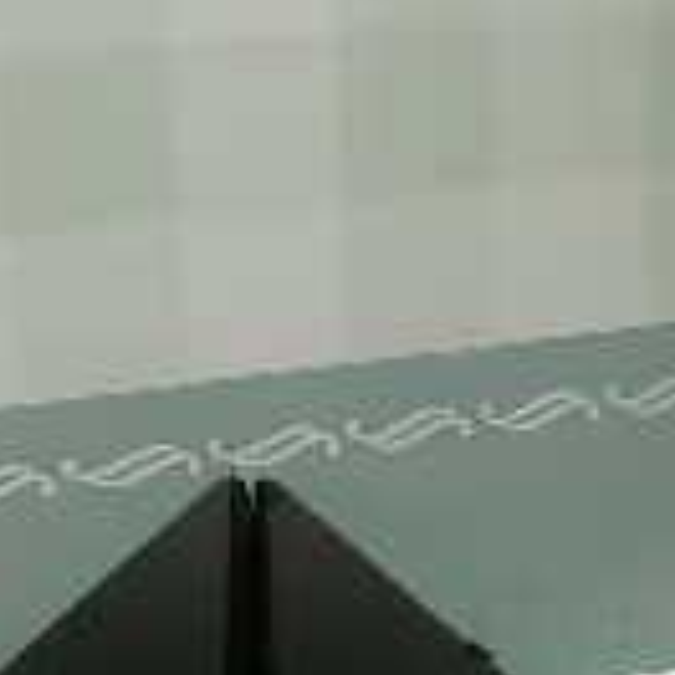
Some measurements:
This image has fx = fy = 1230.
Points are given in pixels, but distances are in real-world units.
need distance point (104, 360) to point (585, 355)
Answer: 12.2cm
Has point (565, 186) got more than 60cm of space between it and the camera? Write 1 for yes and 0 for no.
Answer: 0
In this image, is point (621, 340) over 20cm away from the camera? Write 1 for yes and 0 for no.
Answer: 1
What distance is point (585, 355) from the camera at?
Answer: 31.6cm
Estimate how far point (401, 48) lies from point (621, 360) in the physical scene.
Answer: 9.9cm
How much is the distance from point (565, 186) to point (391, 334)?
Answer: 5.6cm
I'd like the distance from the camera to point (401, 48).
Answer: 28.5cm
